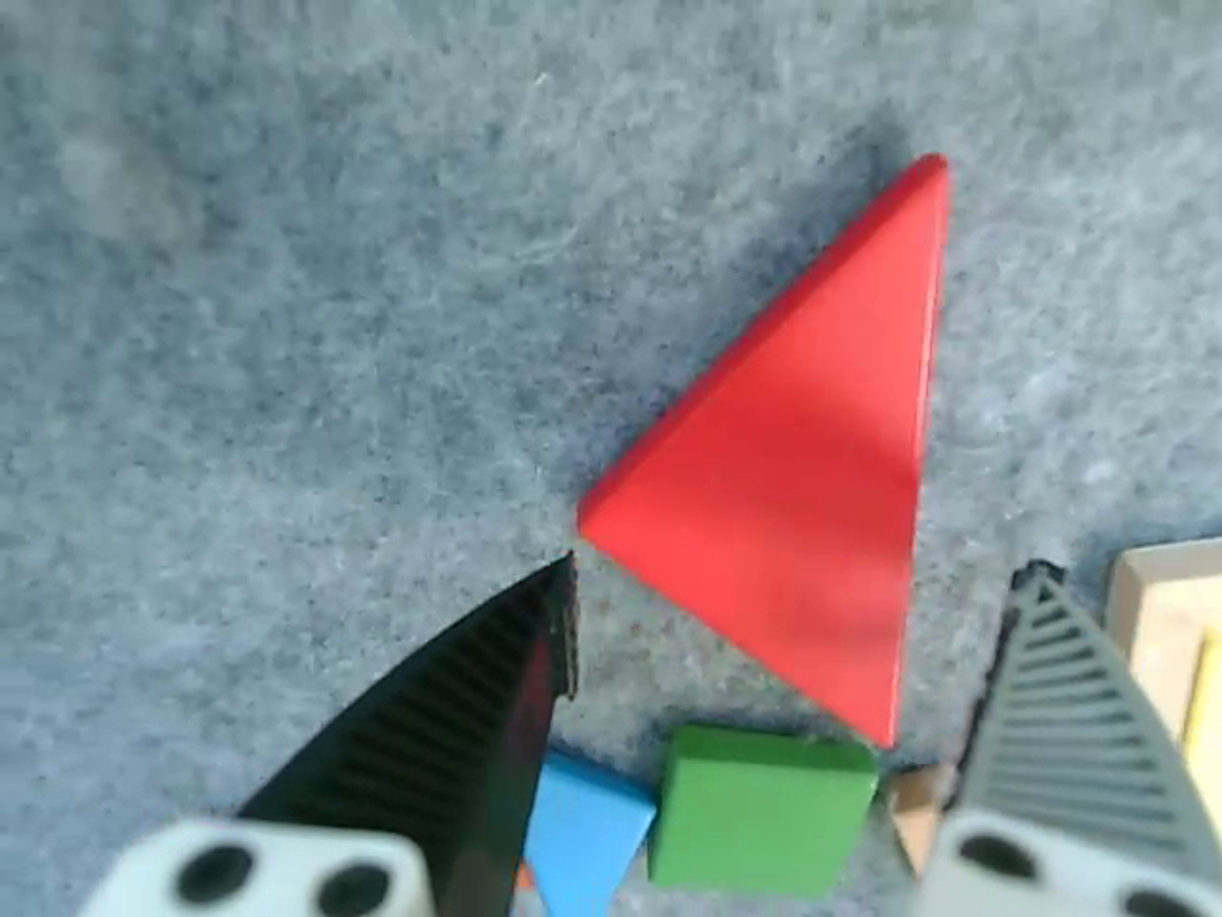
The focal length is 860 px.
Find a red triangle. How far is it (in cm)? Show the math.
Pixel: (802, 505)
Edges: (653, 425), (923, 453)
Size in the image = √((923 - 653)² + (453 - 425)²) = 271 px
True size ≈ 3.6 cm
Depth = focal length × true size / size in the image = 860 × 3.6 / 271 = 11.4 cm
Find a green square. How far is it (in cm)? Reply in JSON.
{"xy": [755, 810], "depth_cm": 14.9}
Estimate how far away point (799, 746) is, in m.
0.147
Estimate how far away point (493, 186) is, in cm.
10.8
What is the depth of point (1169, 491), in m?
0.126
